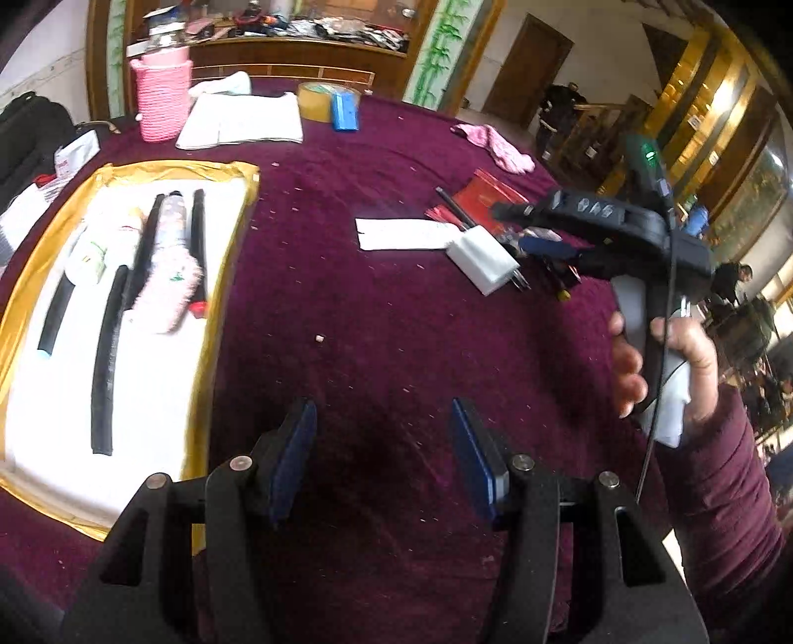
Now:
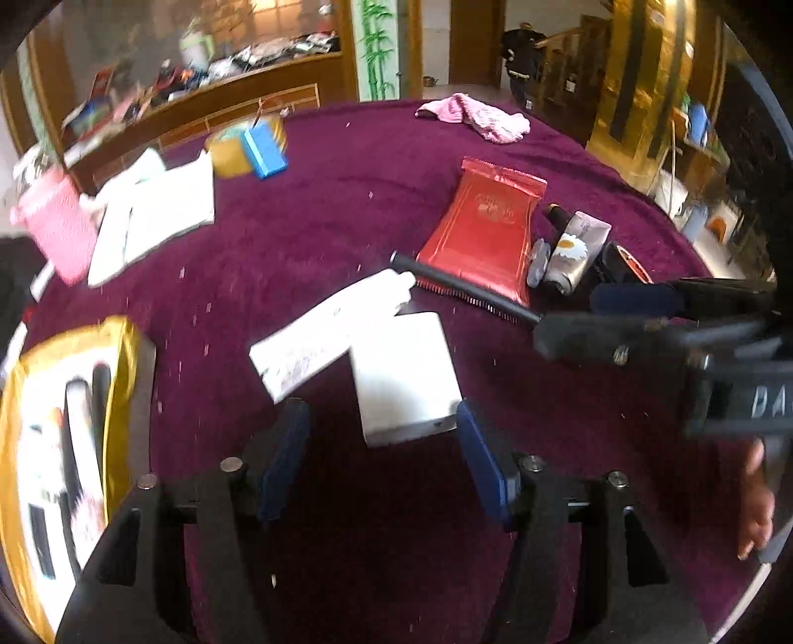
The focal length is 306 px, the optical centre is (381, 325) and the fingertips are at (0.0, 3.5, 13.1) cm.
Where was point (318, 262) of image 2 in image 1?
[377, 191]
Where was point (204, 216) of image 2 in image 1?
[294, 136]
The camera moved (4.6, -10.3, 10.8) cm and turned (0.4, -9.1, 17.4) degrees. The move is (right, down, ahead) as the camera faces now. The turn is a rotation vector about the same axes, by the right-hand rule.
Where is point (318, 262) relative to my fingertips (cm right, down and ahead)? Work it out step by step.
Same point in image 1: (377, 191)
Lens distortion: too large to triangulate
Estimated depth ≈ 21.6 cm
Right of the camera ≈ -4.6 cm
Down from the camera ≈ -4.6 cm
Offset = (right, down, depth) - fingertips = (-4.6, -4.6, 21.6) - (0.0, 3.5, 13.1) = (-4.6, -8.1, 8.5) cm
If I closed now, would that point be between the fingertips? no
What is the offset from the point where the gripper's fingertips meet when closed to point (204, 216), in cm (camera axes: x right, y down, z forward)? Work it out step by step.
Same point in image 1: (294, 136)
Lens distortion: large, but it has little effect on this depth
Without the rotation = (294, 136) rotated by (-0.4, 9.1, -17.4) degrees = (295, 173)
Parallax in x = 295 - 204 = 91 px
Pixels from centre = 295 - 381 = -86 px
Depth = (focal length · move right - pixels from centre · move ahead) / parallax = (306 · 4.6 - (-86) · 10.8) / 91 = (1407.6 - (-928.8)) / 91 = 2336.4 / 91 = 25.7 cm
Right of the camera ≈ -17.9 cm
Down from the camera ≈ -11.0 cm
Offset = (right, down, depth) - fingertips = (-17.9, -11.0, 25.7) - (0.0, 3.5, 13.1) = (-17.9, -14.5, 12.6) cm
If I closed now, would that point be between the fingertips? no
